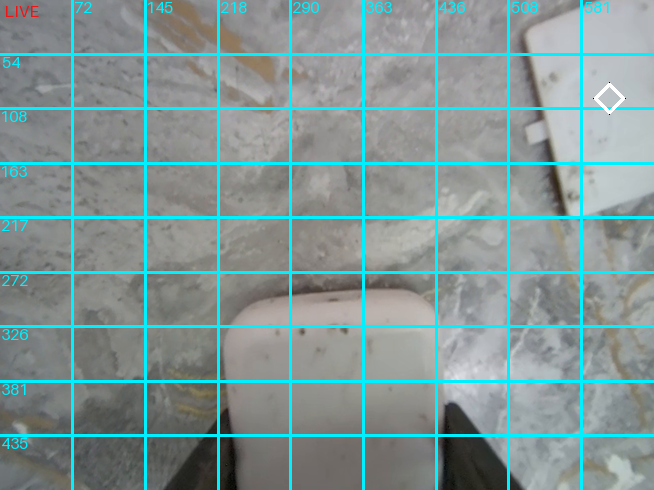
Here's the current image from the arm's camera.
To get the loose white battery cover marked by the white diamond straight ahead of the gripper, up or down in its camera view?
up
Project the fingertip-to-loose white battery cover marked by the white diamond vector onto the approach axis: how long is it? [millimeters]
30
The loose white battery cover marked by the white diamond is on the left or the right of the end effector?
right
